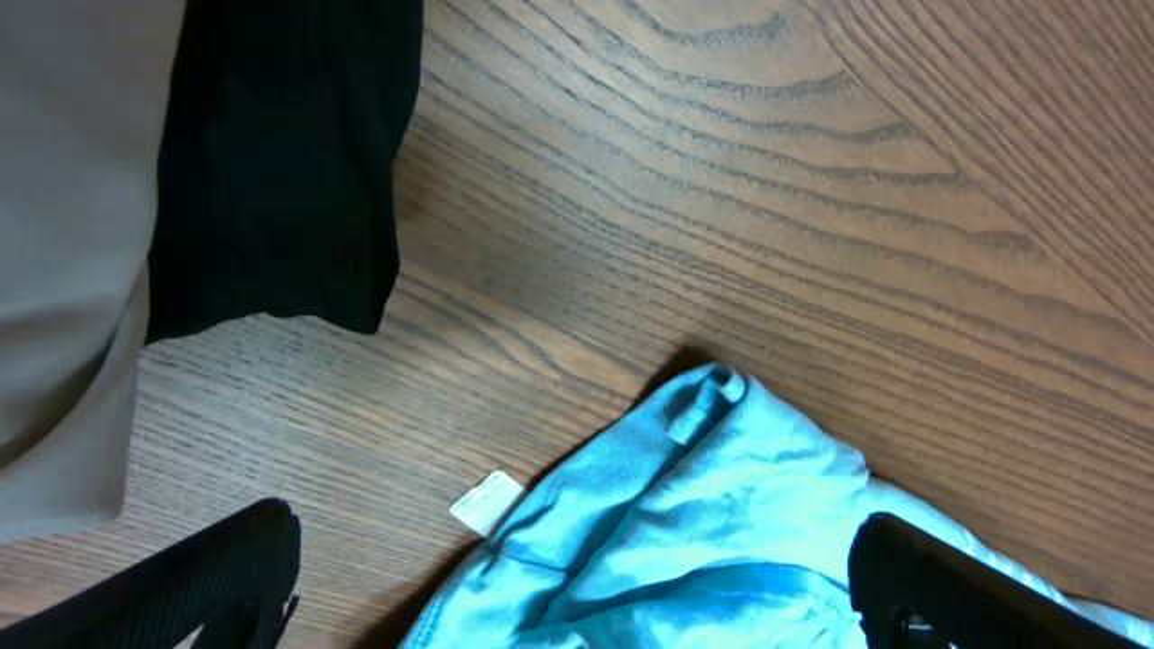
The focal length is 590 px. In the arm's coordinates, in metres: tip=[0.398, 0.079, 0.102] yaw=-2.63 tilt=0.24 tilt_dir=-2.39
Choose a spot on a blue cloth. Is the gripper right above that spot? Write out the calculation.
Blue cloth: at (671, 547)
Going straight down, the gripper lands at: (499, 300)
Gap right in the picture ≈ 0.056 m
Gap up in the picture ≈ -0.091 m
Picture right, in the arm's axes = (cos(yaw), sin(yaw)) = (cos(-2.63), sin(-2.63)) = (-0.872, -0.490)
Picture up, in the arm's axes = (-sin(yaw), cos(yaw)) = (0.490, -0.872)
Move = gap right × picture right + gap up × picture up = 0.056 × (-0.872, -0.490) + (-0.091) × (0.490, -0.872) = (-0.093, 0.052) m
Target = tip + move = (0.398, 0.079) + (-0.093, 0.052) = (0.305, 0.131) m
Distance to move = √((-0.093)² + 0.052²) = 0.107 m
Lined up (within 0.02 m)? 0.107 ≥ 0.02, so no
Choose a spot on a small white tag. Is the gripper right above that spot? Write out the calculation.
Small white tag: at (491, 498)
Going straight down, the gripper lands at: (499, 300)
Gap right in the picture ≈ -0.007 m
Gap up in the picture ≈ -0.081 m
Picture right, in the arm's axes = (cos(yaw), sin(yaw)) = (cos(-2.63), sin(-2.63)) = (-0.872, -0.490)
Picture up, in the arm's axes = (-sin(yaw), cos(yaw)) = (0.490, -0.872)
Move = gap right × picture right + gap up × picture up = -0.007 × (-0.872, -0.490) + (-0.081) × (0.490, -0.872) = (-0.034, 0.074) m
Target = tip + move = (0.398, 0.079) + (-0.034, 0.074) = (0.364, 0.153) m
Distance to move = √((-0.034)² + 0.074²) = 0.081 m
Lined up (within 0.02 m)? 0.081 ≥ 0.02, so no
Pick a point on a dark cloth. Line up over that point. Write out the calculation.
Dark cloth: at (294, 71)
Going straight down, the gripper lands at: (499, 300)
Gap right in the picture ≈ -0.039 m
Gap up in the picture ≈ 0.069 m
Picture right, in the arm's axes = (cos(yaw), sin(yaw)) = (cos(-2.63), sin(-2.63)) = (-0.872, -0.490)
Picture up, in the arm's axes = (-sin(yaw), cos(yaw)) = (0.490, -0.872)
Move = gap right × picture right + gap up × picture up = -0.039 × (-0.872, -0.490) + 0.069 × (0.490, -0.872) = (0.068, -0.041) m
Target = tip + move = (0.398, 0.079) + (0.068, -0.041) = (0.466, 0.038) m
Distance to move = √(0.068² + (-0.041)²) = 0.079 m
Lined up already (within 0.02 m)? 0.079 ≥ 0.02, so no
